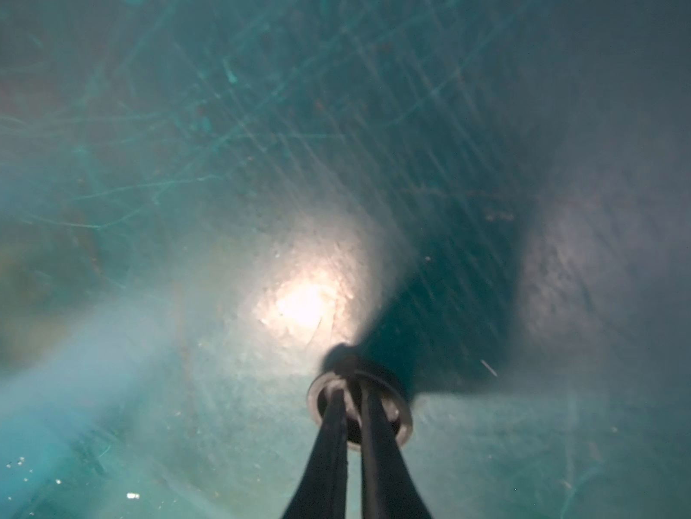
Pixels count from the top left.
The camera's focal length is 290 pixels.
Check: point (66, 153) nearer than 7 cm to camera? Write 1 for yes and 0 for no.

0

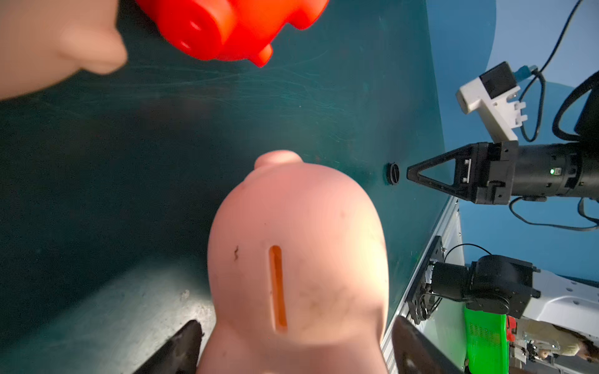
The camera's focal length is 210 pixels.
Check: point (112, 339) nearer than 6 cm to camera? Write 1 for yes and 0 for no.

0

